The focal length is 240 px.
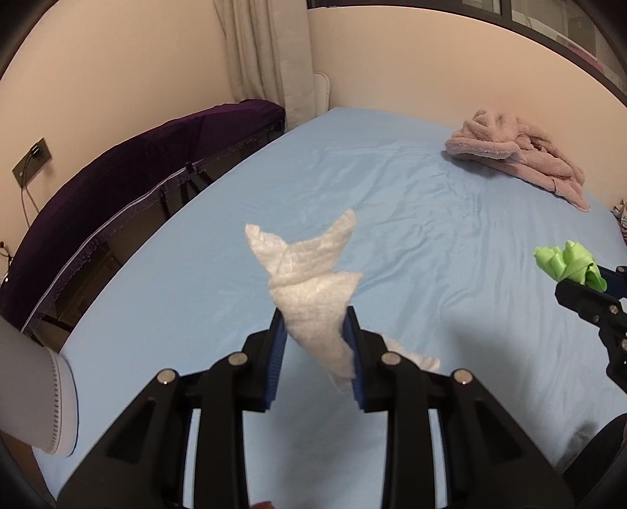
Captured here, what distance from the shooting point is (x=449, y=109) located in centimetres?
69.5

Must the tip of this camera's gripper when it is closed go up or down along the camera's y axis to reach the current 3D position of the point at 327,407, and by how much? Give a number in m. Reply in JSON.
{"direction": "down", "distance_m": 0.135}

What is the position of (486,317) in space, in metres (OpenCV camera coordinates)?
(0.241, 0.088, 0.269)

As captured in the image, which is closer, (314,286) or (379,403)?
(379,403)

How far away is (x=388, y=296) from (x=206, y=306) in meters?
0.262

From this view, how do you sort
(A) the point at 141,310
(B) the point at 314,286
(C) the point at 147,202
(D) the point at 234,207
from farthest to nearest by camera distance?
(C) the point at 147,202
(D) the point at 234,207
(A) the point at 141,310
(B) the point at 314,286

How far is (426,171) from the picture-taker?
1.659 ft

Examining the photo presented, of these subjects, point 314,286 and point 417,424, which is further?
point 314,286

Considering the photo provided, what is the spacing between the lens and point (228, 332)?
0.299 m

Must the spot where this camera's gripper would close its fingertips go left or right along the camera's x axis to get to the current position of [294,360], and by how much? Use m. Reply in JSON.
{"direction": "left", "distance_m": 0.024}

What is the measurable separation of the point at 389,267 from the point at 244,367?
300 millimetres

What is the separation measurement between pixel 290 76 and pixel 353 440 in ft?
3.513

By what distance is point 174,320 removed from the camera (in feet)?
1.034

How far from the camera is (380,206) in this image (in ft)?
1.412

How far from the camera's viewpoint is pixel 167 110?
0.716m

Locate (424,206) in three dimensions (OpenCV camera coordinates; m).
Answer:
(0.209, -0.093, 0.423)

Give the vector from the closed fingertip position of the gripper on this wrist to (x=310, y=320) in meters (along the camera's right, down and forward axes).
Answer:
(-0.002, -0.006, -0.028)

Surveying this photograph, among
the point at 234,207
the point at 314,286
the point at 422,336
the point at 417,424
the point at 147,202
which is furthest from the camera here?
the point at 147,202

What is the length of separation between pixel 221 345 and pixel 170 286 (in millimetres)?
158

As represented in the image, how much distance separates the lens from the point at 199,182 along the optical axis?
2.571 ft

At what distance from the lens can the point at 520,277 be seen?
0.297 m

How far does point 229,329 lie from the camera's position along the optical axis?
0.302m

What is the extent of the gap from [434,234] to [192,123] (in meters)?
0.734

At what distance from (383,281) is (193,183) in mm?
716

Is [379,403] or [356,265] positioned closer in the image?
[379,403]

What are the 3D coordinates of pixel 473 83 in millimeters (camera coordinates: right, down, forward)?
(570, -619, 561)

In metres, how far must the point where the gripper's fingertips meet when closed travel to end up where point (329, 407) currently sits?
0.168
